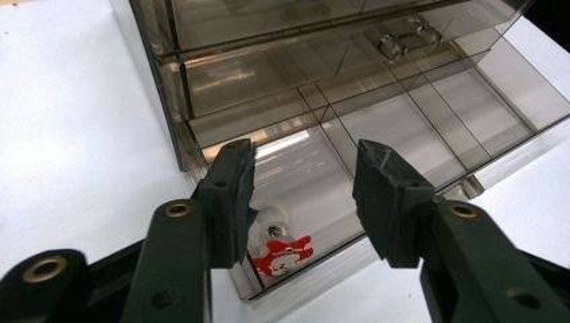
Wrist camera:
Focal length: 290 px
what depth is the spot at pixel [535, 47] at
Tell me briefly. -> Around 260 millimeters.
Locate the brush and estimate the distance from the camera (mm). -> I can't find the brush in this picture.
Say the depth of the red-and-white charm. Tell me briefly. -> Estimated at 107 millimeters.
